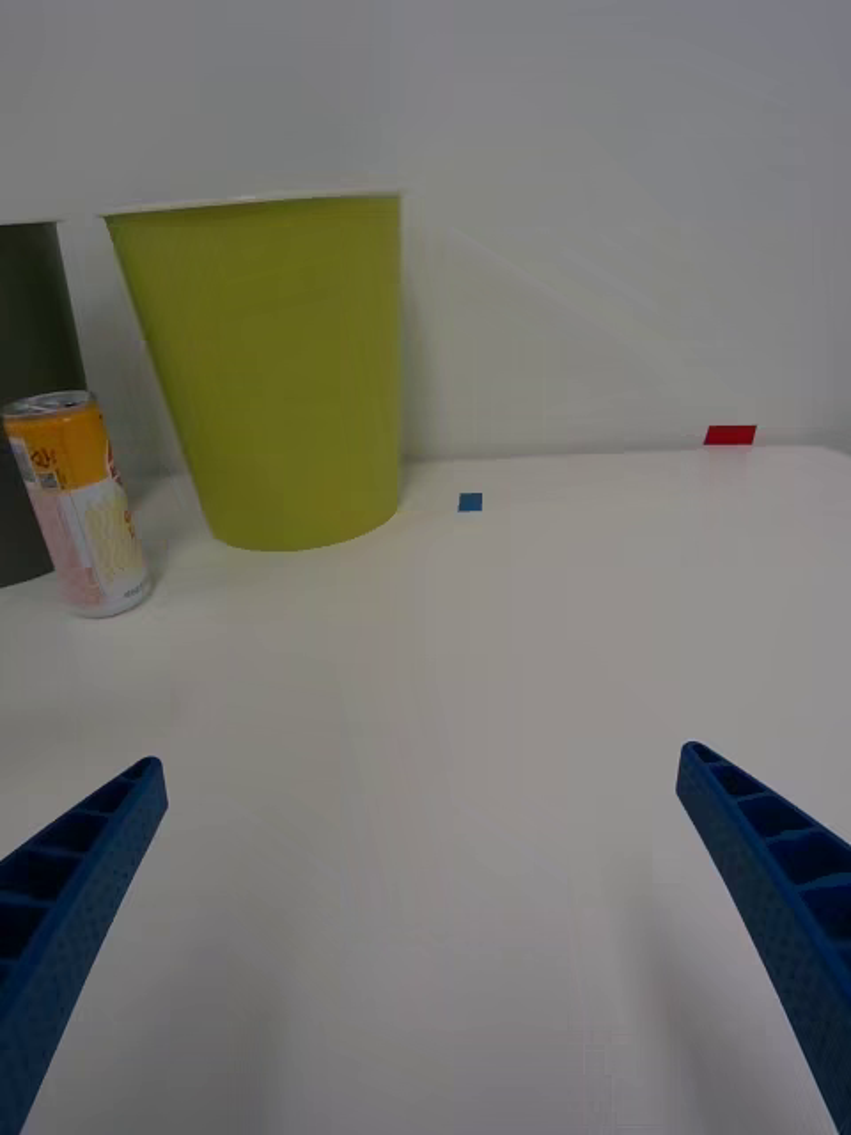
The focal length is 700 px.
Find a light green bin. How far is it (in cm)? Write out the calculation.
Pixel: (265, 373)
Edges: (252, 202), (275, 551)
Size in pixels = √((275 - 252)² + (551 - 202)²) = 350 px
Actual size ≈ 22.9 cm
Depth = focal length × actual size / size in pixels = 700 × 22.9 / 350 = 45.8 cm
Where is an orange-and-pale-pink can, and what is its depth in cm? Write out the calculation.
Pixel: (75, 508)
Edges: (44, 395), (117, 614)
Size in pixels = √((117 - 44)² + (614 - 395)²) = 231 px
Actual size ≈ 14.0 cm
Depth = focal length × actual size / size in pixels = 700 × 14.0 / 231 = 42.4 cm
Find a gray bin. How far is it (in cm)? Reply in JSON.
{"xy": [29, 320], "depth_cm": 44.3}
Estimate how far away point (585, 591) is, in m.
0.432
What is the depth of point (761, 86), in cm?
51.2
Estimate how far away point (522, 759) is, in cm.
30.7
